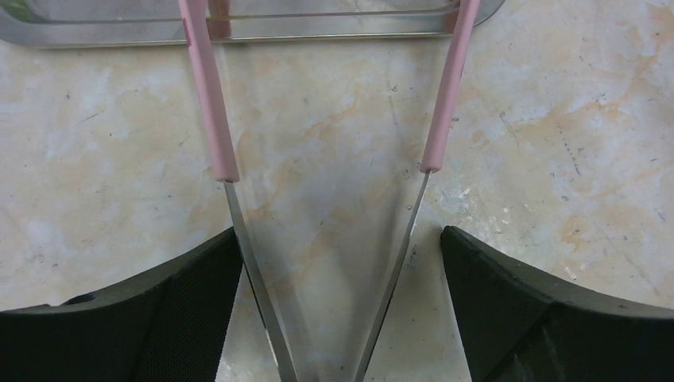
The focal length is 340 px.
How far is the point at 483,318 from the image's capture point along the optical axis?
0.107 meters

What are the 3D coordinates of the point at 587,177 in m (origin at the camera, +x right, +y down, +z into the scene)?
(0.112, -0.006, 0.155)

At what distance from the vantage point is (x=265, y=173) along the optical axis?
6.24 inches

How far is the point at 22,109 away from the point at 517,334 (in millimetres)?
228

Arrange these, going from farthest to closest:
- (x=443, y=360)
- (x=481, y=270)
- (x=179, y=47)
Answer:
(x=179, y=47), (x=443, y=360), (x=481, y=270)

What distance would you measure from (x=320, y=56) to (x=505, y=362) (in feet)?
0.474

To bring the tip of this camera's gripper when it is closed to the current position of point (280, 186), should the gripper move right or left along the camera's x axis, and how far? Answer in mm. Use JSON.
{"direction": "left", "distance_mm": 29}

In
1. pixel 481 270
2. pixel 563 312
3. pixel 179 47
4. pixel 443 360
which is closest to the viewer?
pixel 563 312

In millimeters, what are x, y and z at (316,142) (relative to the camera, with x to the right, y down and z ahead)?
(-12, -22, 160)

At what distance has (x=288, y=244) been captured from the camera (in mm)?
154

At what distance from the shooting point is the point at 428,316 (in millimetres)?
149

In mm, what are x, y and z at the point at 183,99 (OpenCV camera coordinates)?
(-76, -44, 164)

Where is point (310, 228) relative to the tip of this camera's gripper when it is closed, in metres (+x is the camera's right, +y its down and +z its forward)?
(-0.015, -0.003, 0.006)

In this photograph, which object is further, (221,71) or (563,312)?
(221,71)

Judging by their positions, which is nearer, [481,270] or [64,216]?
[481,270]

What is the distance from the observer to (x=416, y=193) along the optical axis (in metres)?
0.156

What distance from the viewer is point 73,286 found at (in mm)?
153

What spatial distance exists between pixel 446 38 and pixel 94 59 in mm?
173

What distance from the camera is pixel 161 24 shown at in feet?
0.548

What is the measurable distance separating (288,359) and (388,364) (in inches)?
1.68

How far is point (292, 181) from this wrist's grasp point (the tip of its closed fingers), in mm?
34

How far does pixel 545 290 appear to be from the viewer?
0.272 ft

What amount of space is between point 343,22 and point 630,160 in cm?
14.8

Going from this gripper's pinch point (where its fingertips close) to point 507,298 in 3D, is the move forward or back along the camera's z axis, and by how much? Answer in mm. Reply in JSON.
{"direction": "back", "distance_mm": 58}

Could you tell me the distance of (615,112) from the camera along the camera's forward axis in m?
0.159

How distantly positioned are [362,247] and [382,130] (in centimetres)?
5.5

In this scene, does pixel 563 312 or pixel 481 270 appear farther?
pixel 481 270
